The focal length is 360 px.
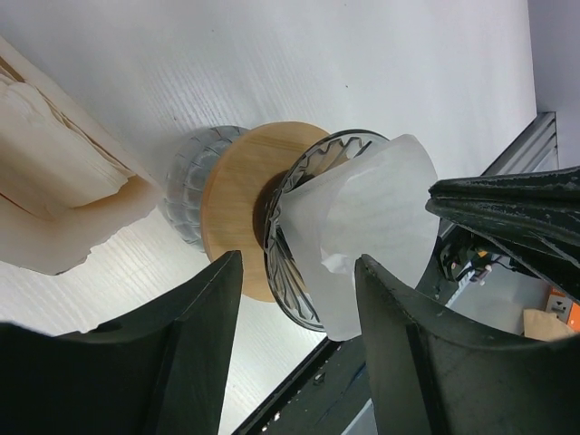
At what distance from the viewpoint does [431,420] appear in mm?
69

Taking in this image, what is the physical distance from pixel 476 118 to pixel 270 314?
0.418m

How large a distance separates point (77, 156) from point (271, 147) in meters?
0.101

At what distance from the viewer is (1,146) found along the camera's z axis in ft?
0.539

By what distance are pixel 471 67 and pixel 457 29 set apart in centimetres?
6.2

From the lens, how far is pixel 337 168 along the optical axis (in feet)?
0.551

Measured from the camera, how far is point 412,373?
0.074 meters

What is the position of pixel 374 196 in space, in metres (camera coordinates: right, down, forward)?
(0.037, -0.010, 0.164)

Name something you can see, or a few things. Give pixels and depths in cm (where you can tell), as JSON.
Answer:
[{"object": "glass carafe", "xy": [190, 194]}, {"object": "coffee filter", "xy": [377, 227], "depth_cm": 16.8}, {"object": "tan wooden collar", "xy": [240, 194], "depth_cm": 20.6}, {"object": "dripper", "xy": [285, 275], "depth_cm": 17.5}]

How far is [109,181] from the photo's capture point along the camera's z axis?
0.530 feet

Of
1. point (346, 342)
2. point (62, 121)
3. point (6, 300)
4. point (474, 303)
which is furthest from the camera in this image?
point (474, 303)

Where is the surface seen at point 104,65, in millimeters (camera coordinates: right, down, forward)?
(-133, -107, 245)

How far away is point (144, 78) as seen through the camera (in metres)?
0.261

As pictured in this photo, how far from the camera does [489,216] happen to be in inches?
4.75

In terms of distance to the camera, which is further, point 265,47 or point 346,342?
point 346,342

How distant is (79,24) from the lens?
0.763ft

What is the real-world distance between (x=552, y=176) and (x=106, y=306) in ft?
0.966
